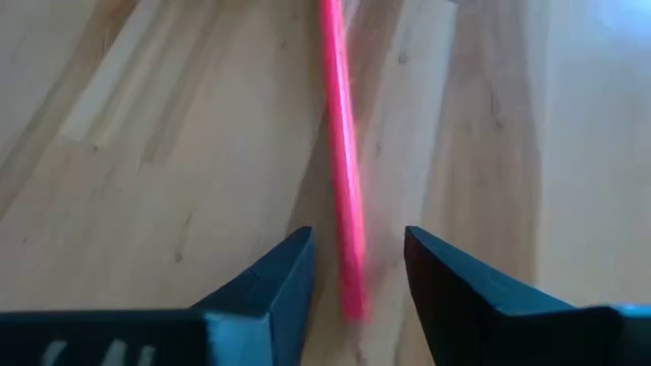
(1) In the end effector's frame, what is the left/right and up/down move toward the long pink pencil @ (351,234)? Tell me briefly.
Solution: Move 0.4 cm left and 0.4 cm up.
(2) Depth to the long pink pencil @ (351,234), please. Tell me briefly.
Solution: Roughly 10.5 cm from the viewpoint.
